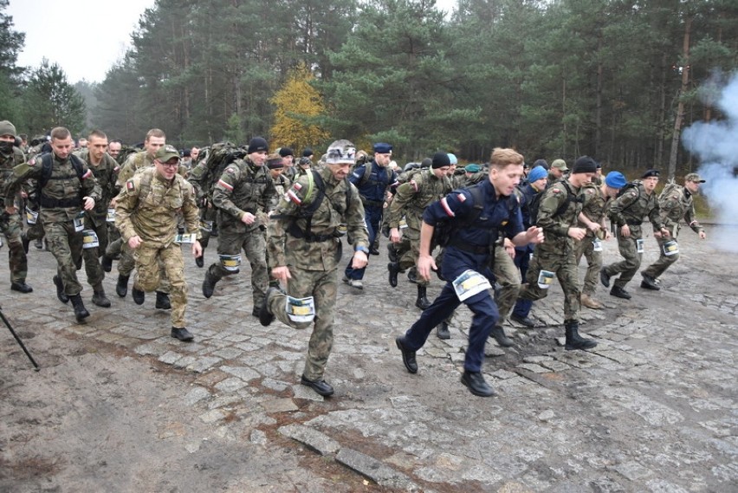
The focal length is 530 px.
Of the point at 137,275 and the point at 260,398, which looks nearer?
the point at 260,398

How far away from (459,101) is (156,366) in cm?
2857

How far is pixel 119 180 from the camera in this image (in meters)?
7.91

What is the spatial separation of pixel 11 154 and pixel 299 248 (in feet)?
19.1

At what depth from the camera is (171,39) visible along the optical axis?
4688cm

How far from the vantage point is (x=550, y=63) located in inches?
1273

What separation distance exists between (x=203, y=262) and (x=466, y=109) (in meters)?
21.2

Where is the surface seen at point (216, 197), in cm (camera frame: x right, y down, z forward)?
(-199, -63, 687)

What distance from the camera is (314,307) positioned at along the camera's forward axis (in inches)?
193

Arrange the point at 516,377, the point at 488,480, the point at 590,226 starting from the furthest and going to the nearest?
1. the point at 590,226
2. the point at 516,377
3. the point at 488,480

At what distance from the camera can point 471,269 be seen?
15.8 ft

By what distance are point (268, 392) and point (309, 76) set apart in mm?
34491

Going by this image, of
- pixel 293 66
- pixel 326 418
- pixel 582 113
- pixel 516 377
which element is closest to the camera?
pixel 326 418

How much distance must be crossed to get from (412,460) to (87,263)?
17.8ft

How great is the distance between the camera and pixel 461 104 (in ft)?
102

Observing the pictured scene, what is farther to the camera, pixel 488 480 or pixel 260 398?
pixel 260 398

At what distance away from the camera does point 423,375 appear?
551cm

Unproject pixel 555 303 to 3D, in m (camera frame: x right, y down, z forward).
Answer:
(3.09, 0.95, 8.70)

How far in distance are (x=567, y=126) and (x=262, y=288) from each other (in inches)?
1124

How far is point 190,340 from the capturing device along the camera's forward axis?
6023 millimetres

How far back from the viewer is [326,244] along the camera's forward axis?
16.2 ft

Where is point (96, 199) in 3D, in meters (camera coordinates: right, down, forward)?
(-3.66, -0.63, 7.07)

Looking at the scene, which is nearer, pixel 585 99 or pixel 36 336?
pixel 36 336
